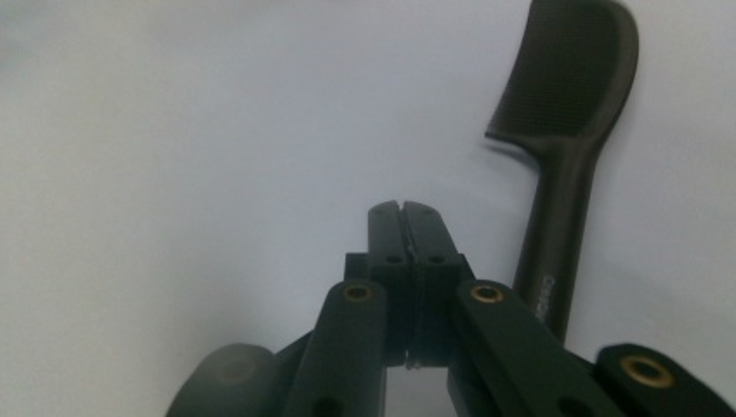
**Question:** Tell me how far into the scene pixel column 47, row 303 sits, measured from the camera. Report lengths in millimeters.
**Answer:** 181 millimeters

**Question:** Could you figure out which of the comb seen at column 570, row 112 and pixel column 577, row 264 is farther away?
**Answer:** the comb seen at column 570, row 112

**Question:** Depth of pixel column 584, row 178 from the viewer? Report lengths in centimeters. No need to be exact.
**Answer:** 14 centimeters

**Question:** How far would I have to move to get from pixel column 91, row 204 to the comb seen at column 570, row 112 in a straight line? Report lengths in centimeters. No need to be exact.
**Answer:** 24 centimeters

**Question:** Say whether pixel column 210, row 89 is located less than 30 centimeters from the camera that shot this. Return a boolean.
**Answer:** true

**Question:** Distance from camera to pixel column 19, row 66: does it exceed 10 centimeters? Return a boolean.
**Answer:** true

